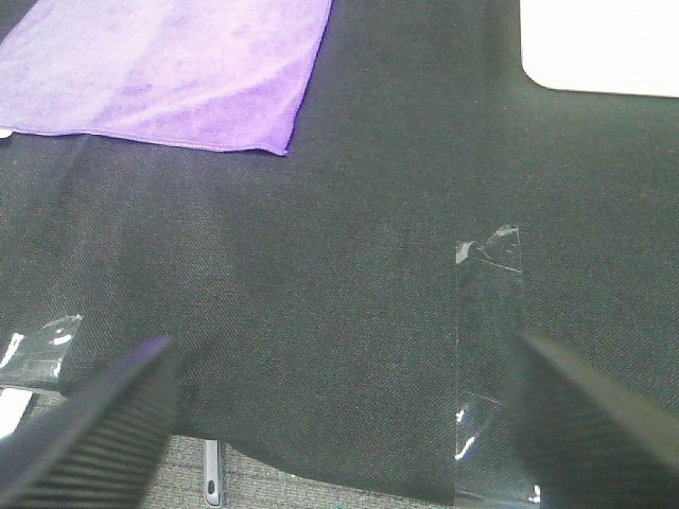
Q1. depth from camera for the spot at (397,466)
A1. 30.2 centimetres.

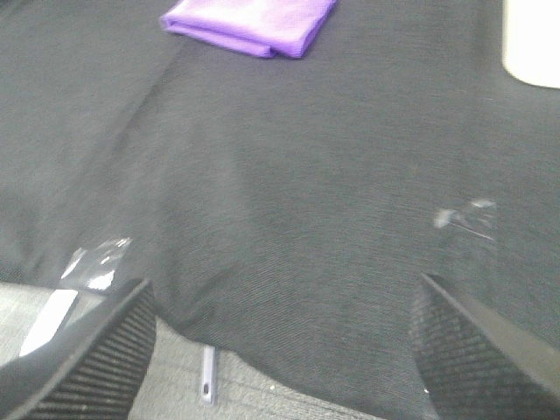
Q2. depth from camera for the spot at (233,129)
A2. 44.0 centimetres.

